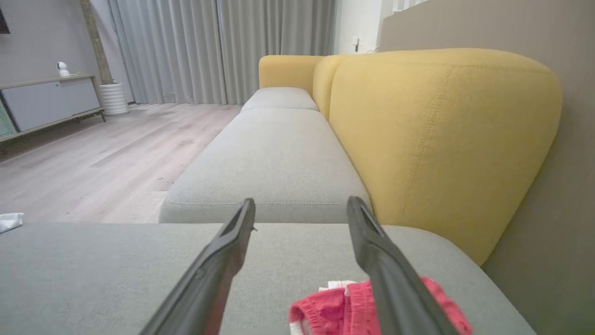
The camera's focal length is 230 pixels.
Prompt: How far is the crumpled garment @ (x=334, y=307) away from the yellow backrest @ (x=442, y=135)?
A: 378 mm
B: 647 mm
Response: A

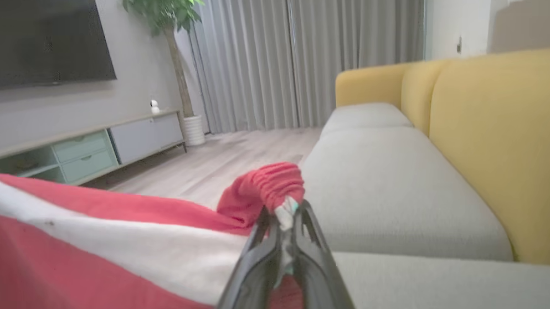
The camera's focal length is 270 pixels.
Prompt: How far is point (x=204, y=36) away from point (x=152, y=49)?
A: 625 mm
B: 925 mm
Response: B

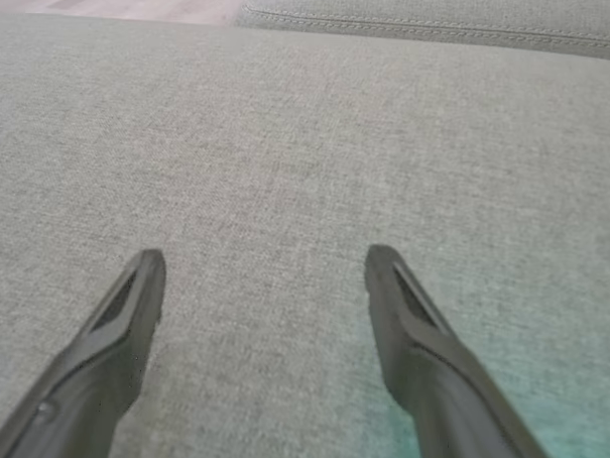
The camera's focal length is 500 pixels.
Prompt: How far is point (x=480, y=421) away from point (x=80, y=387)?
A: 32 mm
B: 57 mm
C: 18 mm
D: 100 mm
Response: B

